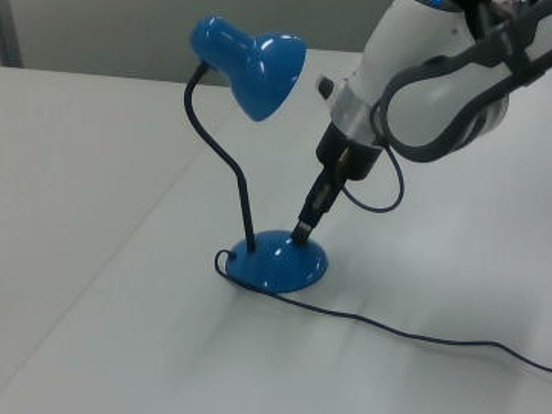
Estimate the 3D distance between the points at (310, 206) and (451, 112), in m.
0.254
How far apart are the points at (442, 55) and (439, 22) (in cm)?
3.9
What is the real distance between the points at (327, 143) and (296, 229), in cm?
14.1
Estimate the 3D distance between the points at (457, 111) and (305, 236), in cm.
34.0
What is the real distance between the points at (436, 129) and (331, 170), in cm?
20.9
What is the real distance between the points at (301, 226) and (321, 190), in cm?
8.0
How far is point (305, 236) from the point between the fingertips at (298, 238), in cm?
1.7
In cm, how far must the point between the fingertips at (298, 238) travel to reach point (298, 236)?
1.7
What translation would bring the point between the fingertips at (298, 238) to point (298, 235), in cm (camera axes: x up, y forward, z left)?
0.3, -1.7, 0.1
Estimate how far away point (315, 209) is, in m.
1.165
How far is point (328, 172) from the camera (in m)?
1.161
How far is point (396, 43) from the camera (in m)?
1.051
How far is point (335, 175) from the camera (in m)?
1.160
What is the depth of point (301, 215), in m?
1.200
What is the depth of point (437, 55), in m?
1.053
